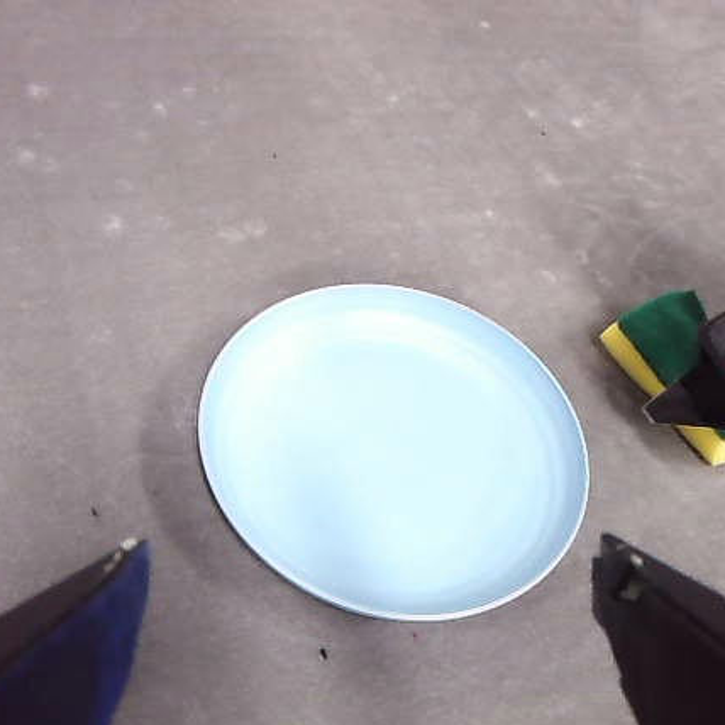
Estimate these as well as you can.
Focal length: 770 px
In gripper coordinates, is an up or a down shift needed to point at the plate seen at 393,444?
Down.
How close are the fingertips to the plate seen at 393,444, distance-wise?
27.8 cm.
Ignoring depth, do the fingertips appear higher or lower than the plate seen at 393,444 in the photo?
Lower.
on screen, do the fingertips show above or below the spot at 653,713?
Above.
